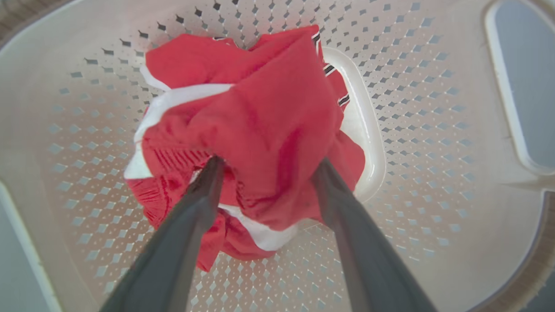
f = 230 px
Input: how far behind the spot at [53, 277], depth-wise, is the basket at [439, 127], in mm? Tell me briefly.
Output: The gap is 74 millimetres.
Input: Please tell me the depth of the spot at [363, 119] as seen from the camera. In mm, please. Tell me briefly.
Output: The camera is 265 millimetres from the spot at [363, 119].
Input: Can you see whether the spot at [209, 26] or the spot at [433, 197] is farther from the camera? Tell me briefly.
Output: The spot at [433, 197] is farther.
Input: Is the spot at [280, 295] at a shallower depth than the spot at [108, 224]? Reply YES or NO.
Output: NO
